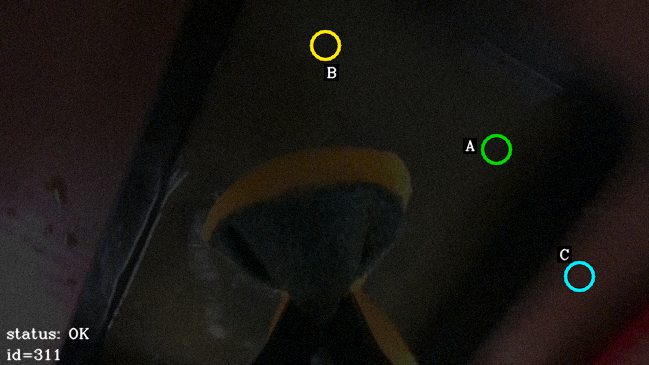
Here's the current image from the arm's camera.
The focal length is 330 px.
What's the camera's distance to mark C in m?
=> Approximately 0.204 m.
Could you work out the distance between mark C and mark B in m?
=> Roughly 0.208 m.
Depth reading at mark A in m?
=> About 0.170 m from the camera.
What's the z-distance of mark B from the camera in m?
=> Roughly 0.149 m from the viewpoint.
